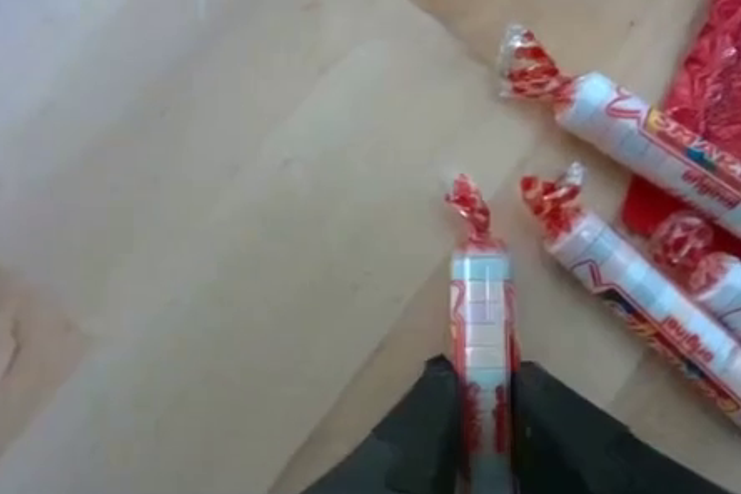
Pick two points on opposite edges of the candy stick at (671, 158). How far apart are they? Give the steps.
Physical size: about 1.2 cm
Endpoints: (656, 184), (689, 131)
Apparent size = sqrt((689 - 656)^2 + (184 - 131)^2) = 62 px
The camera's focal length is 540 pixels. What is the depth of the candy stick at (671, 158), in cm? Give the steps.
Distance = focal length * physical size / apparent size = 540 * 1.2 / 62 = 10.5 cm
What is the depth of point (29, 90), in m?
0.10
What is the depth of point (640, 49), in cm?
11.5
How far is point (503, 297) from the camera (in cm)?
10.2
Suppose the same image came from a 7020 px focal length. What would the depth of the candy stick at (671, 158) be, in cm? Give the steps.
Distance = focal length * physical size / apparent size = 7020 * 1.2 / 62 = 135.9 cm
